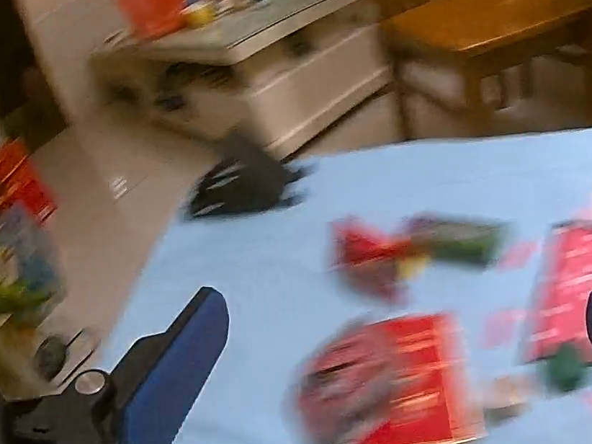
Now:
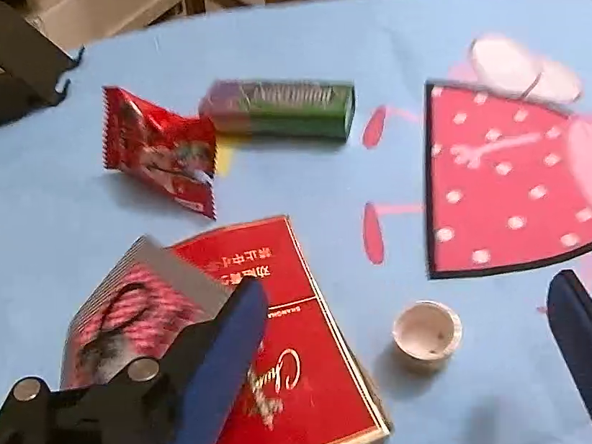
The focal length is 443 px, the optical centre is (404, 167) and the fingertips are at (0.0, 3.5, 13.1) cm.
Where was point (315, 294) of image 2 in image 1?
[455, 360]
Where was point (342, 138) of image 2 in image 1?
[491, 262]
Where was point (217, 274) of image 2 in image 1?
[398, 344]
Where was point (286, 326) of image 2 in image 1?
[433, 376]
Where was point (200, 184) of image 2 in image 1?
[393, 286]
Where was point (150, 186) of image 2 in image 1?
[358, 283]
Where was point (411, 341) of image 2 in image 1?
[493, 396]
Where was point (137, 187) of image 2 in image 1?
[348, 283]
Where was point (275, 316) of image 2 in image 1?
[428, 370]
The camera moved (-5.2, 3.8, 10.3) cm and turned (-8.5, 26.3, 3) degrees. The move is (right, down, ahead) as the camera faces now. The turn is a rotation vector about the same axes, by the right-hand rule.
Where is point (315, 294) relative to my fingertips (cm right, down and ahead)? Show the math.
Match in image 1: (455, 360)
Lens distortion: too large to triangulate
Estimated depth ≈ 15.4 cm
Right of the camera ≈ -3.2 cm
Down from the camera ≈ 4.6 cm
Offset = (right, down, depth) - fingertips = (-3.2, 4.6, 15.4) - (0.0, 3.5, 13.1) = (-3.2, 1.1, 2.3) cm
Between the fingers? no
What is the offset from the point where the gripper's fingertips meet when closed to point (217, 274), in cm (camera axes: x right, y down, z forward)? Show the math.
Match in image 1: (398, 344)
Lens distortion: too large to triangulate
Estimated depth ≈ 15.4 cm
Right of the camera ≈ -7.1 cm
Down from the camera ≈ 4.1 cm
Offset = (right, down, depth) - fingertips = (-7.1, 4.1, 15.4) - (0.0, 3.5, 13.1) = (-7.1, 0.6, 2.3) cm
Between the fingers? no
